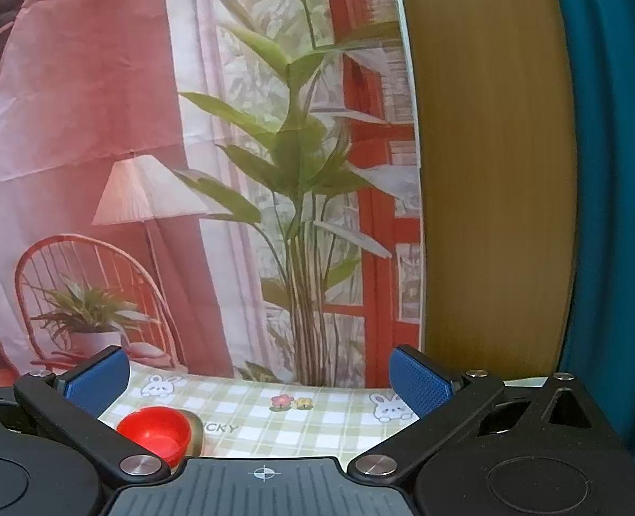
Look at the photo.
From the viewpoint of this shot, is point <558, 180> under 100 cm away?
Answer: Yes.
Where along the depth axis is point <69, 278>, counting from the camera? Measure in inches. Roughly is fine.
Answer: Its depth is about 30 in.
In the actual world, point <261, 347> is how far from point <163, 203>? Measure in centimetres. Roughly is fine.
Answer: My estimate is 35 cm.
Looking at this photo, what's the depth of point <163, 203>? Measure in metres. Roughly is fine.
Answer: Approximately 0.69 m.
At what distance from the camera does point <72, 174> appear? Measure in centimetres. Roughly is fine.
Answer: Looks like 67 cm.
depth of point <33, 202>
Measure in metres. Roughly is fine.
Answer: 0.69 m or so.
